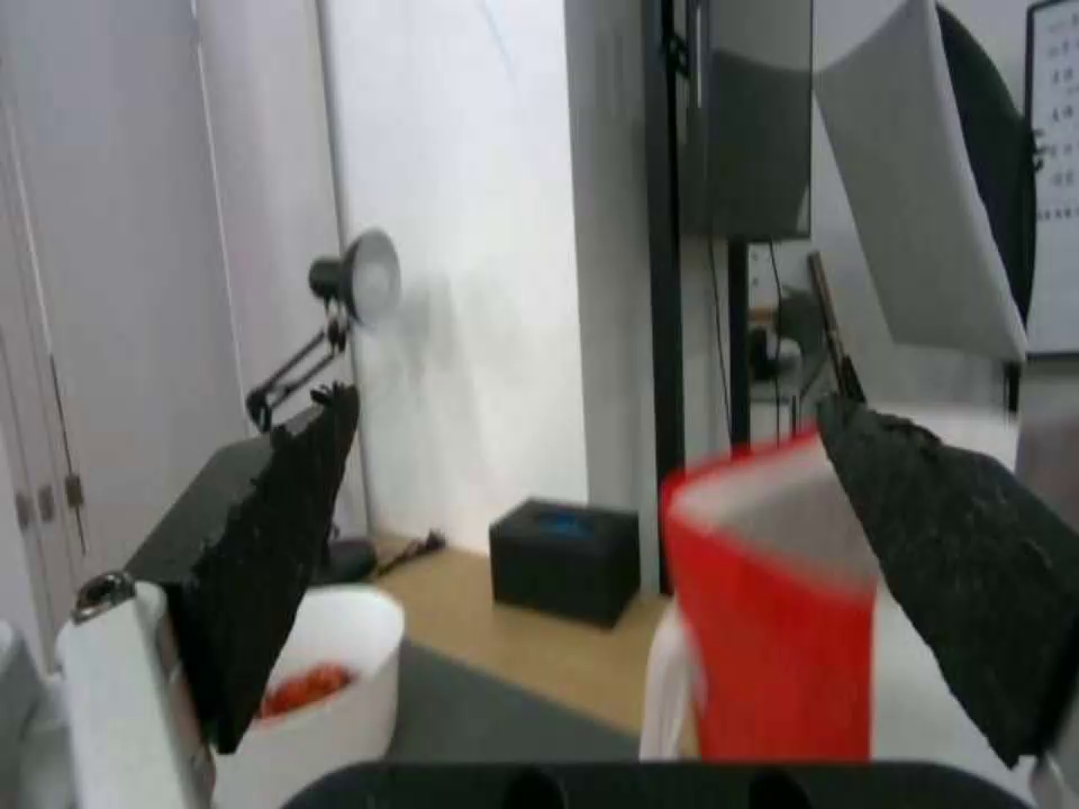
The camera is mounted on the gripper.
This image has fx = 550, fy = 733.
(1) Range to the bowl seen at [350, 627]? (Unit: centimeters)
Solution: 70.2cm
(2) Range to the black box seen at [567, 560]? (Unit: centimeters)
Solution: 78.8cm
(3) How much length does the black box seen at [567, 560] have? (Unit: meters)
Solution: 0.227m
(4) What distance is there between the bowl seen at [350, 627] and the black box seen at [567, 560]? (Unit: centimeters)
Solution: 29.9cm
